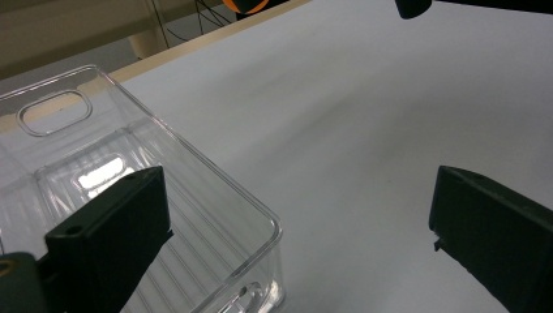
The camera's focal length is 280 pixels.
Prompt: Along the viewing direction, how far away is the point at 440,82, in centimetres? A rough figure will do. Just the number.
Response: 34

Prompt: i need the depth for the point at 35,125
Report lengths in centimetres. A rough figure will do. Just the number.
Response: 32

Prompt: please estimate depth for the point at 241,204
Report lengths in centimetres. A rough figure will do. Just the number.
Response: 14

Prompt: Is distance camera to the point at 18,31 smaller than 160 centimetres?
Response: Yes.

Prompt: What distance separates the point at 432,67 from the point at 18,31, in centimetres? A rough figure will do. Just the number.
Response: 141

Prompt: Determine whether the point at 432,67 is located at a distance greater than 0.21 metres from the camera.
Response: Yes.

